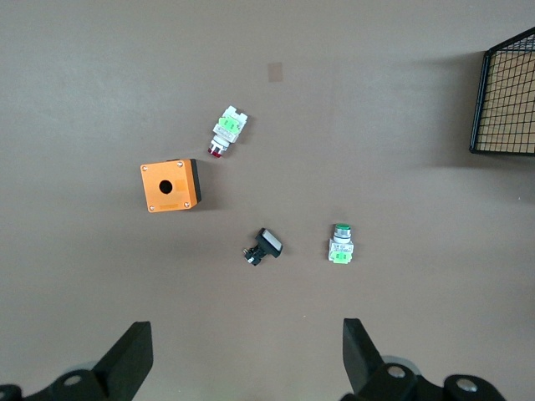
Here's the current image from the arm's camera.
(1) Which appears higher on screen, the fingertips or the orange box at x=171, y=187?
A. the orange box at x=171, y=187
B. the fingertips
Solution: A. the orange box at x=171, y=187
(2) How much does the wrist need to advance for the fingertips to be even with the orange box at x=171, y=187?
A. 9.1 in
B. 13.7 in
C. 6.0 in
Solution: B. 13.7 in
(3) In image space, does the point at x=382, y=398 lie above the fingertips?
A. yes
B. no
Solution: B. no
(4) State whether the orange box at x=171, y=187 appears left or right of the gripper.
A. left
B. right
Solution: A. left
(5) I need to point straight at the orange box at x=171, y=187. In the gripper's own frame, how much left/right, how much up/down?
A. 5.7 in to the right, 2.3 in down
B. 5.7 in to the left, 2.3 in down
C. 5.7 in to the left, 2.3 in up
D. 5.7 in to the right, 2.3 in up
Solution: C. 5.7 in to the left, 2.3 in up
